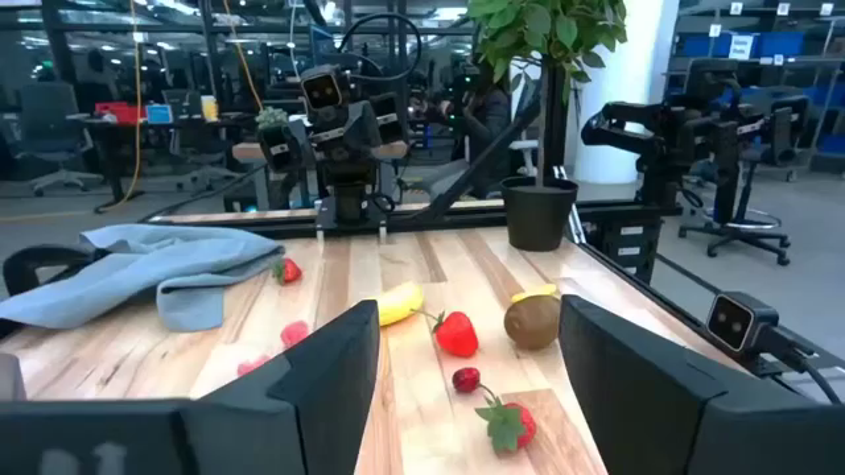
Measure how far the small red strawberry at pixel column 453, row 330 is from the gripper's fingertips.
About 309mm
